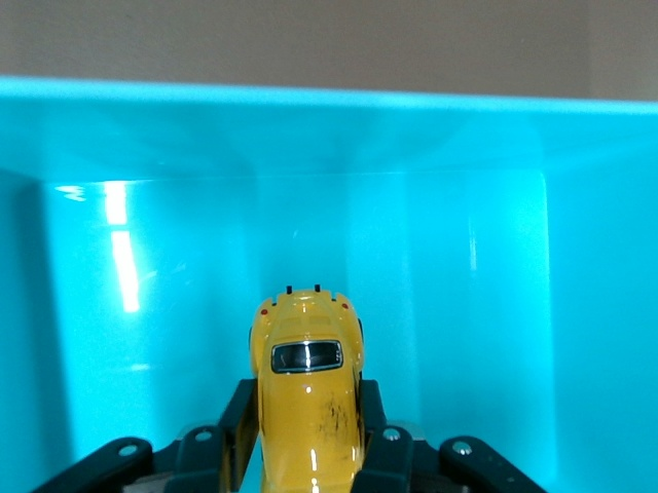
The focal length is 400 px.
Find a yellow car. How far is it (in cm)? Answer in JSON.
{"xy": [306, 338], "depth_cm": 14.7}
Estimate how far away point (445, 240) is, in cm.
24.0
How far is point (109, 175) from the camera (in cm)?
17.3
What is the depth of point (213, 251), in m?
0.20
